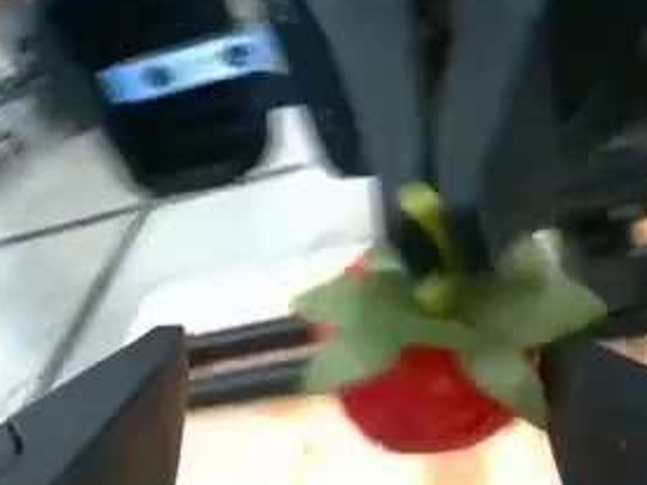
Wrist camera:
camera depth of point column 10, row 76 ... 449 cm
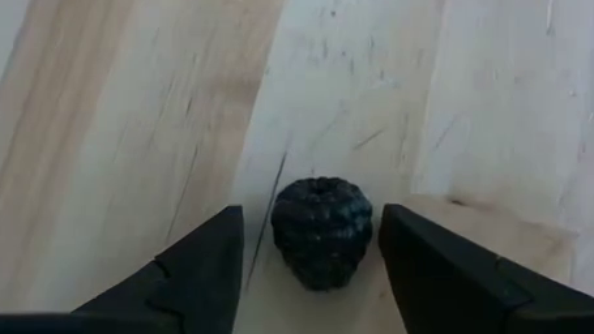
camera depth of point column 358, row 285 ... 10 cm
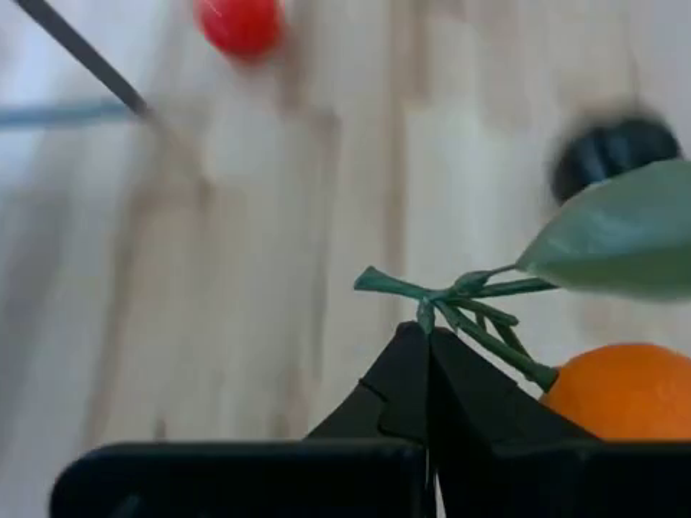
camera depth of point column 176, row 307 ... 28 cm
